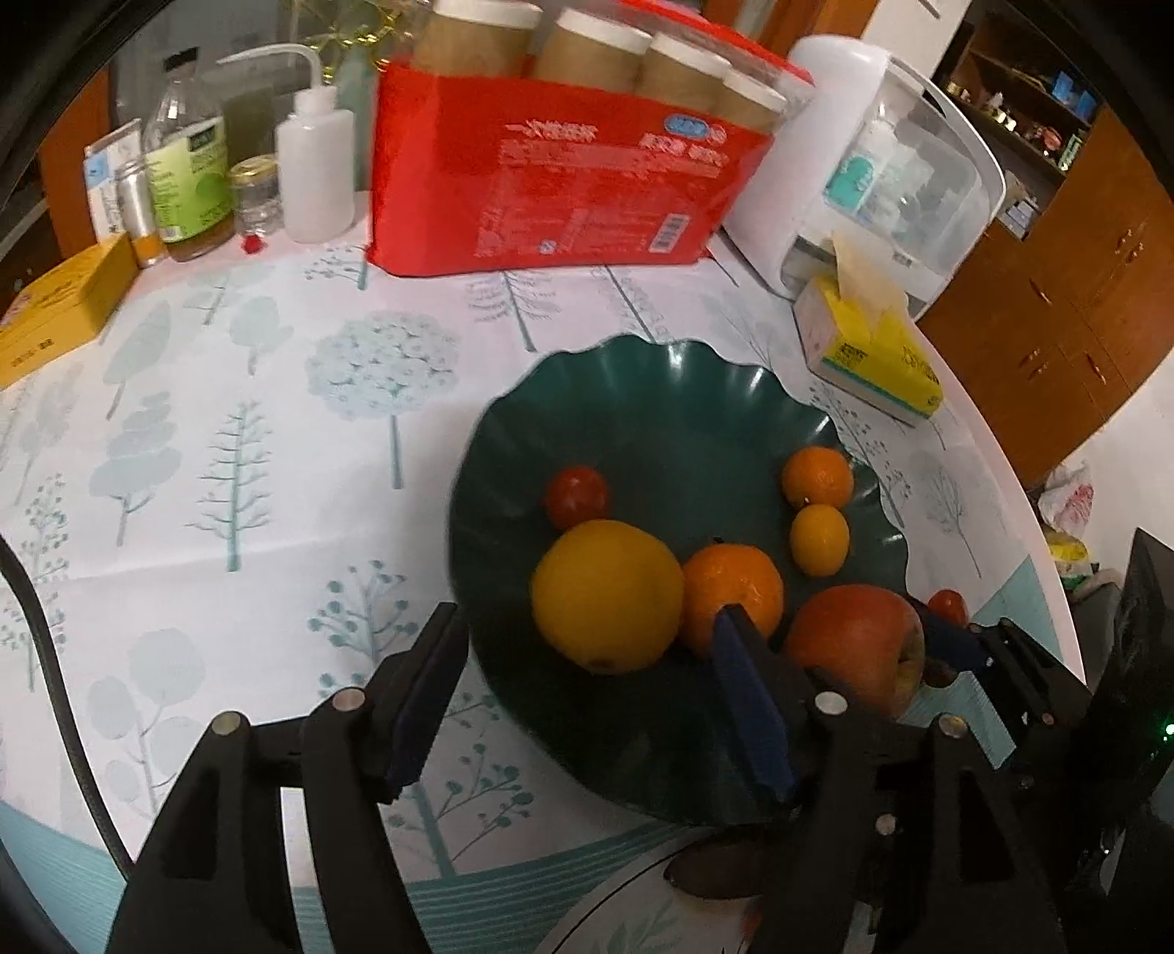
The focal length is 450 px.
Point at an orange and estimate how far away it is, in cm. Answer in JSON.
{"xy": [817, 475], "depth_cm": 20.5}
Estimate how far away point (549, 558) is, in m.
0.15
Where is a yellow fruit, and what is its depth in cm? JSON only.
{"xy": [609, 588], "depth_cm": 13.3}
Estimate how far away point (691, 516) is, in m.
0.21
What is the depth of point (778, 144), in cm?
28.2
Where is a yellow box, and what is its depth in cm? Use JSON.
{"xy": [882, 365], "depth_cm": 29.2}
